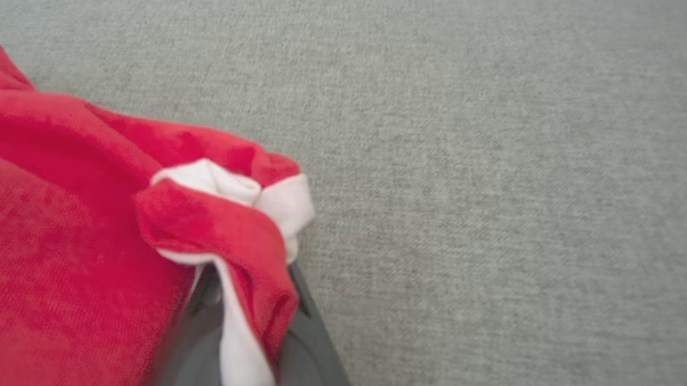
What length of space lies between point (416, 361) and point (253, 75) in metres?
0.11

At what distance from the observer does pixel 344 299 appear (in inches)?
4.19

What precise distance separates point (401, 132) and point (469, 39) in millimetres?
54

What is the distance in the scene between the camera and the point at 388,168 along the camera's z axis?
5.21 inches

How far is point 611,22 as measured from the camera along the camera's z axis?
0.18 m

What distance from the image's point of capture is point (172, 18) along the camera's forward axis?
7.41 inches

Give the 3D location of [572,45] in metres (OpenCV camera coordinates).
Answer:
(0.078, -0.050, 0.169)

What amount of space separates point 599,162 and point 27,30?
0.780 ft

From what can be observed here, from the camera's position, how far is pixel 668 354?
0.10 m

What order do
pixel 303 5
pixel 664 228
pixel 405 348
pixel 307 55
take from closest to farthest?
pixel 405 348 < pixel 664 228 < pixel 307 55 < pixel 303 5

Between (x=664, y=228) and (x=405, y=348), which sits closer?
(x=405, y=348)

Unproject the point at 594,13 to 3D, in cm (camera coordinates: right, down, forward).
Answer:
(9.2, -6.6, 18.3)

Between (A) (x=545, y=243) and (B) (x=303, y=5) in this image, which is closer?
(A) (x=545, y=243)

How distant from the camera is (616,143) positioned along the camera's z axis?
139mm

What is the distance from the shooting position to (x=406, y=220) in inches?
4.76

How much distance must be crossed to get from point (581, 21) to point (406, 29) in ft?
0.21

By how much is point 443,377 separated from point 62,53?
0.631ft

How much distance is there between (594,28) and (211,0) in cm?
15.4

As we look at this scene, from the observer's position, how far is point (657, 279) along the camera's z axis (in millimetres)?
113

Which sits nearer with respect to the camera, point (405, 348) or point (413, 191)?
point (405, 348)

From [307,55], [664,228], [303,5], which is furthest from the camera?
[303,5]

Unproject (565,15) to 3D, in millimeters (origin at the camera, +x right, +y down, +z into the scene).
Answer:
(81, -66, 183)

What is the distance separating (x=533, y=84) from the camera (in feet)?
0.51
